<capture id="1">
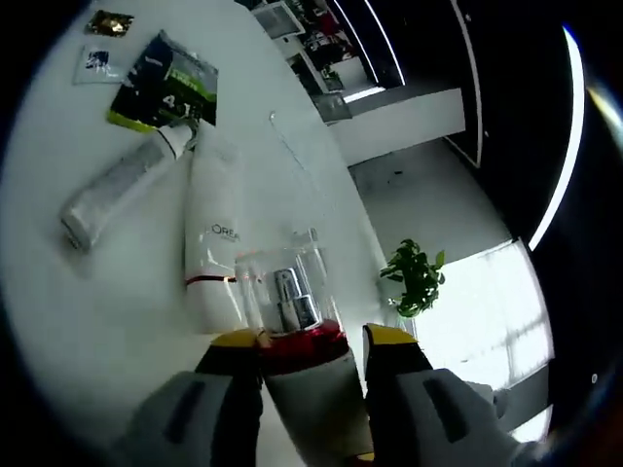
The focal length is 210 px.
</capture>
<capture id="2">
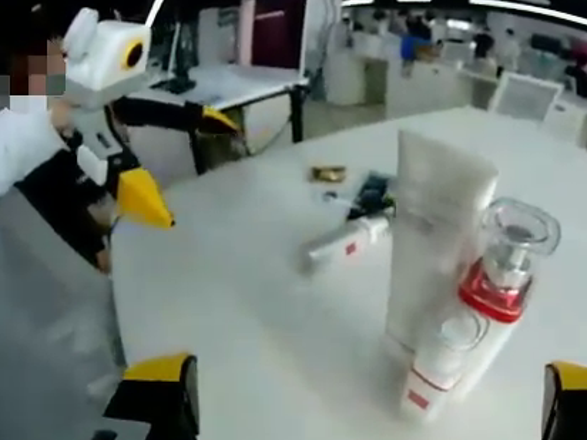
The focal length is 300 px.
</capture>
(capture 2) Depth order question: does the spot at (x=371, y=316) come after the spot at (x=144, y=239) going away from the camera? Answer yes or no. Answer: no
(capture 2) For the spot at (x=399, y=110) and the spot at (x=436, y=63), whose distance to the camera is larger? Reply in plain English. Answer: Comparing the spot at (x=399, y=110) with the spot at (x=436, y=63), the object at greater depth is the spot at (x=399, y=110).
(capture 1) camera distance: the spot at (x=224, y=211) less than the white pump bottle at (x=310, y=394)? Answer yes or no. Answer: no
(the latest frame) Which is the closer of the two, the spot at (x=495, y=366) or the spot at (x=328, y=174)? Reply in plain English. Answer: Out of the spot at (x=495, y=366) and the spot at (x=328, y=174), closest to the camera is the spot at (x=495, y=366).
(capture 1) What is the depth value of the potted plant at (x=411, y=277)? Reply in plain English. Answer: Along the camera's viewing axis, the potted plant at (x=411, y=277) is 844 mm out.
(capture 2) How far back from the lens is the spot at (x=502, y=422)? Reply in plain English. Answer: The z-distance from the camera to the spot at (x=502, y=422) is 153 mm.
